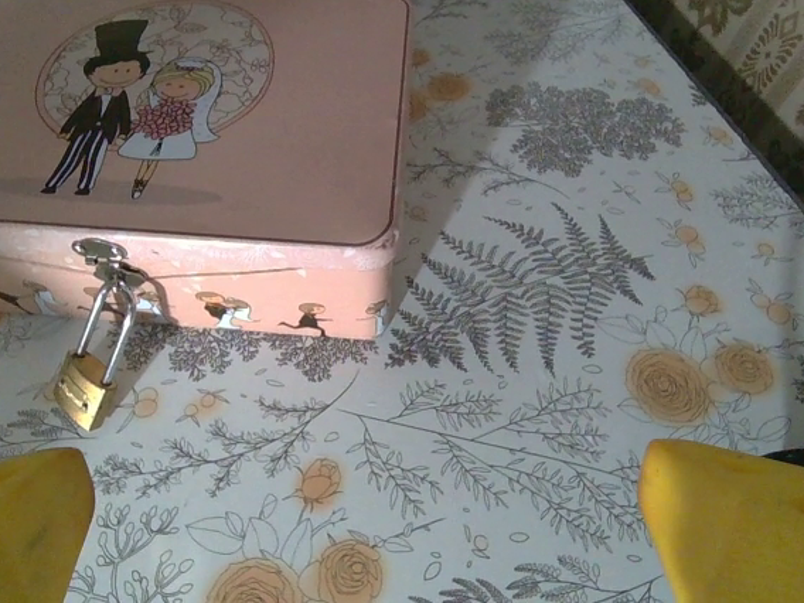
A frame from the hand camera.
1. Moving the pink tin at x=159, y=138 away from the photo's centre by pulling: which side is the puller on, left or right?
left
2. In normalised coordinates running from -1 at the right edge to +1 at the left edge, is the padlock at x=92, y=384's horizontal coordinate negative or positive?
positive
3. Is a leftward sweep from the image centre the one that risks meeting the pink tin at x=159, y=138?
yes
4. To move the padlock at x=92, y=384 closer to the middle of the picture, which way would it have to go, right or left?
right
